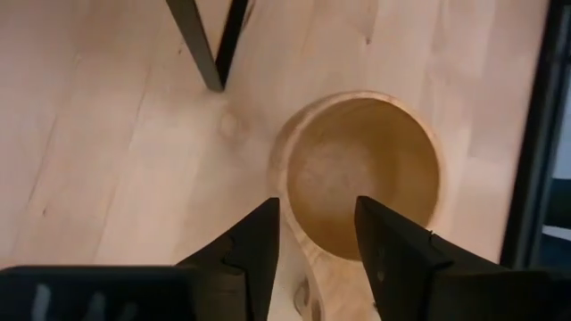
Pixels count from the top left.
How far laterally do the gripper fingers have to travel to be aligned with the cup at (x=360, y=169)? Roughly is fine. Tell me briefly.
I'd say 4 centimetres right.
Which direction along the image's vertical axis must the gripper shift to point at the stub handle begins at (x=299, y=241)? Tell me briefly.
Down, as the camera sees it.
how far do I still have to push forward to be even with the cup at (x=360, y=169)
Roughly is fine. Tell me briefly.
About 9 centimetres, forward only.
Give me the range from the camera to the stub handle begins at (x=299, y=241). Roughly is fine. Tell me briefly.
It's about 14 centimetres away.
